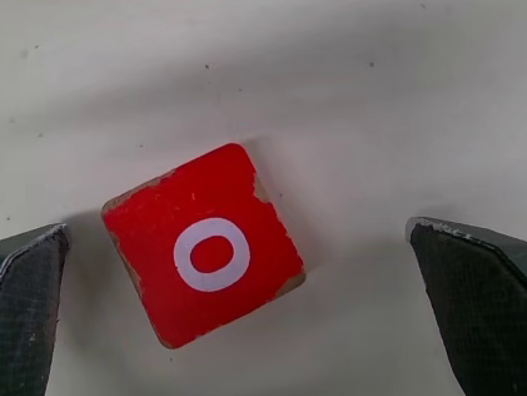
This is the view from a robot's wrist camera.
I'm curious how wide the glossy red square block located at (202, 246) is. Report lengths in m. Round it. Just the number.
0.03
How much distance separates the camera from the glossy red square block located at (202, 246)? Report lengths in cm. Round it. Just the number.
10
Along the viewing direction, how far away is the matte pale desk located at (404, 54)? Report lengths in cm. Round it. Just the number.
12
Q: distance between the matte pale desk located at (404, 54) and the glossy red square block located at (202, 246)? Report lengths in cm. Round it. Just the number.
7
